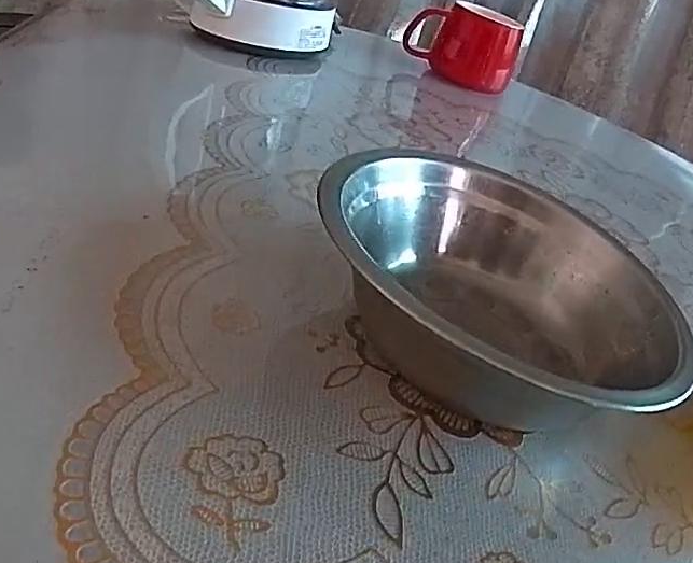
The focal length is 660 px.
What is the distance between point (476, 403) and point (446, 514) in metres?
0.044

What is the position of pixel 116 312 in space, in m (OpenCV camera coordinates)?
(-0.089, 0.010, 0.248)

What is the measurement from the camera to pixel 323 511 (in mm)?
199

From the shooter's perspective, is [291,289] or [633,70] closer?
[291,289]

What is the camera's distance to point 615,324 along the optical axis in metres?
0.294

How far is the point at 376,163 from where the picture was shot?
0.295m

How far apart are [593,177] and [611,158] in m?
0.108

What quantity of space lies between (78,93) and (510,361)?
0.351 metres

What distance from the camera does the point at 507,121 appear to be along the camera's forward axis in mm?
633

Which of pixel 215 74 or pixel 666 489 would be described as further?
pixel 215 74

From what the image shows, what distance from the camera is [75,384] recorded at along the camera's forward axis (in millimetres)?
211

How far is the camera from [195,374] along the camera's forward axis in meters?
0.233

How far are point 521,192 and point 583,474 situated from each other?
0.141m

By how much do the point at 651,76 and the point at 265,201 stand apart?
1687 millimetres

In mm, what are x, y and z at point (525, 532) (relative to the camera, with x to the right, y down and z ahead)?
(65, 87, 217)

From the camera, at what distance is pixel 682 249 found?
0.531m

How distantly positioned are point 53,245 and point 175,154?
0.118 m

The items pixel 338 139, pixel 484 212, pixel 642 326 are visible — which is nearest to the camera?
pixel 642 326

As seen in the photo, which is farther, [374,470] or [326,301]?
[326,301]

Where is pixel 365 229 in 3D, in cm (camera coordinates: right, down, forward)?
(0.8, -2.2, 27.9)

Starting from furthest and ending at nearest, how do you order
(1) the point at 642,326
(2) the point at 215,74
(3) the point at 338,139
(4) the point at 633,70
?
(4) the point at 633,70 → (2) the point at 215,74 → (3) the point at 338,139 → (1) the point at 642,326

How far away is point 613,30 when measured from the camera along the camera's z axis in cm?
165.5

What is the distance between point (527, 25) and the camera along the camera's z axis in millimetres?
1686
